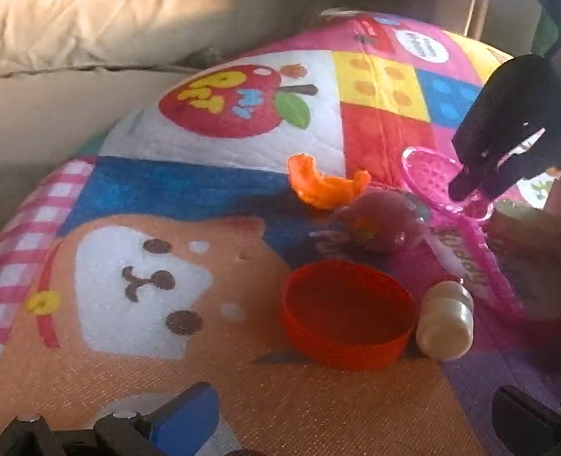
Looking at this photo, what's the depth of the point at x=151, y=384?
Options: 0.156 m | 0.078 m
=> 0.156 m
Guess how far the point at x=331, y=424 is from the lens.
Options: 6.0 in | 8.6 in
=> 6.0 in
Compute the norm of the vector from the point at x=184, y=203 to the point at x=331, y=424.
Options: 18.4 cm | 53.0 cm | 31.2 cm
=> 18.4 cm
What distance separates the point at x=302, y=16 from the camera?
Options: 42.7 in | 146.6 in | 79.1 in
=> 42.7 in
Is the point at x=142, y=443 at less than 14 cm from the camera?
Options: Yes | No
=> Yes
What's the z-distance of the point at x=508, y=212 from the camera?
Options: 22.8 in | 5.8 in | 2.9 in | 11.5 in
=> 11.5 in
